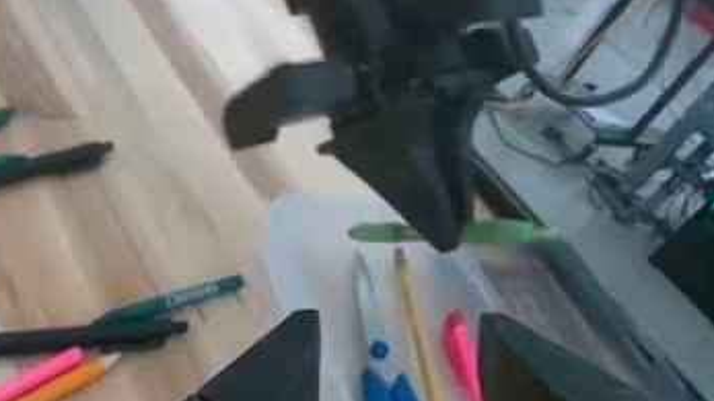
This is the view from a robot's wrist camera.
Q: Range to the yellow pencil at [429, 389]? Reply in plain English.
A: Looks like 0.36 m.
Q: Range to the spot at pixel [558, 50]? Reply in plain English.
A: Looks like 3.75 m.
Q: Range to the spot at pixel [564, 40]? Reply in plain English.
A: Looks like 3.79 m.
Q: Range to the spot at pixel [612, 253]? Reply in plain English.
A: Looks like 2.74 m.
